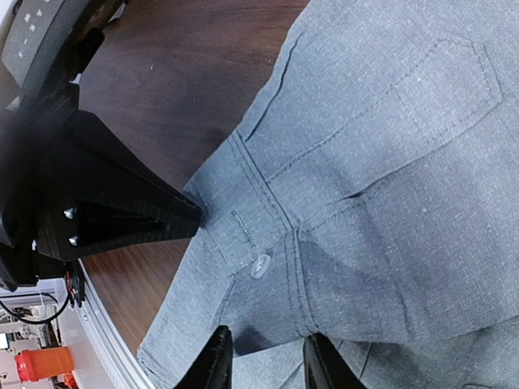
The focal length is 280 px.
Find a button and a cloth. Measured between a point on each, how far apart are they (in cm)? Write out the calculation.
Button: at (262, 263), depth ~ 11.7 cm
Cloth: at (358, 198), depth ~ 9.1 cm
Difference in the image plane ~ 4.4 cm
Depth difference = 11.7 - 9.1 = 2.6 cm
Distance = sqrt(difference in the image plane**2 + depth difference**2) = sqrt(4.4**2 + 2.6**2) = 5.1 cm
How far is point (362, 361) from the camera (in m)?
0.088
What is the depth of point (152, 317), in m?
0.205
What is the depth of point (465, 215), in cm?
6.6
